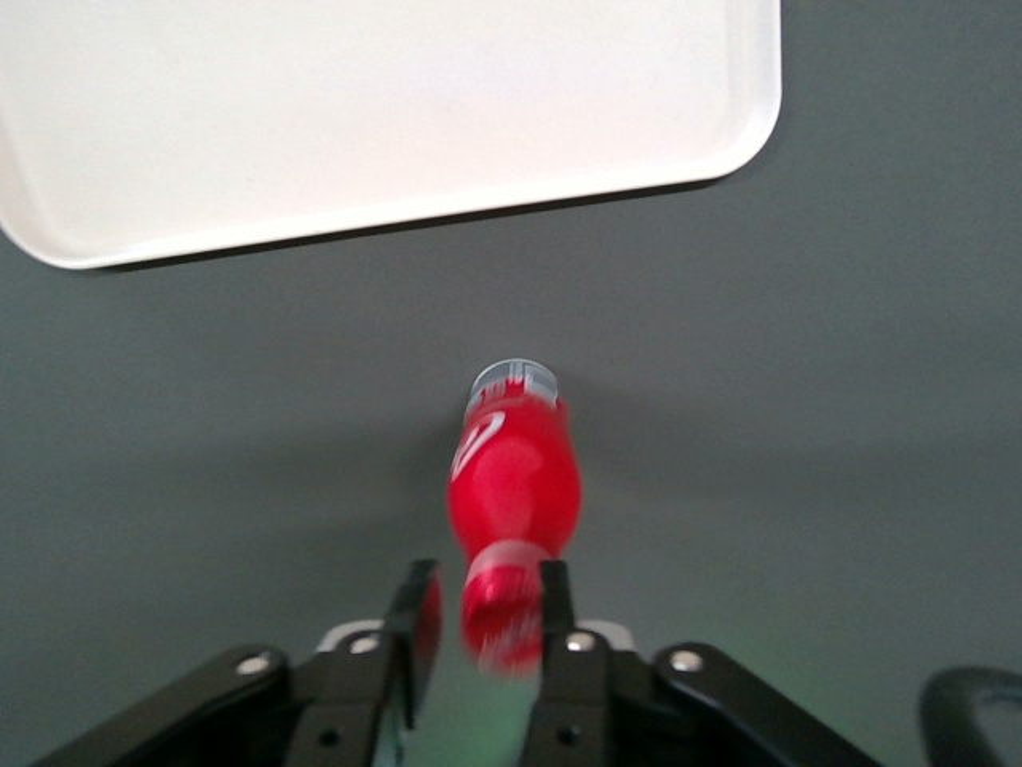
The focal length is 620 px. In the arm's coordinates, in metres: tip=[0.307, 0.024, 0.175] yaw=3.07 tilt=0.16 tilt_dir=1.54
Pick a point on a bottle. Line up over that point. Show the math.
Bottle: pixel (513, 488)
Spot straight below the gripper: (483, 554)
Error right in the picture ≈ 0.008 m
Error up in the picture ≈ 0.001 m
Picture right, in the arm's axes = (cos(yaw), sin(yaw)) = (cos(3.07), sin(3.07)) = (-0.997, 0.072)
Picture up, in the arm's axes = (-sin(yaw), cos(yaw)) = (-0.072, -0.997)
Move = error right · picture right + error up · picture up = 0.008 · (-0.997, 0.072) + 0.001 · (-0.072, -0.997) = (-0.008, 0.000) m
Goal = tip + move = (0.307, 0.024) + (-0.008, 0.000) = (0.299, 0.024) m
Distance to move = √((-0.008)² + 0.000²) = 0.008 m
Lined up already (within 0.02 m)? 0.008 < 0.02, so yes
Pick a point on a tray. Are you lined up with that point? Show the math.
Tray: pixel (182, 127)
Spot straight below the gripper: (483, 554)
Error right in the picture ≈ -0.148 m
Error up in the picture ≈ 0.133 m
Picture right, in the arm's axes = (cos(yaw), sin(yaw)) = (cos(3.07), sin(3.07)) = (-0.997, 0.072)
Picture up, in the arm's axes = (-sin(yaw), cos(yaw)) = (-0.072, -0.997)
Move = error right · picture right + error up · picture up = -0.148 · (-0.997, 0.072) + 0.133 · (-0.072, -0.997) = (0.138, -0.143) m
Goal = tip + move = (0.307, 0.024) + (0.138, -0.143) = (0.445, -0.119) m
Distance to move = √(0.138² + (-0.143)²) = 0.199 m
Lined up (within 0.02 m)? 0.199 ≥ 0.02, so no
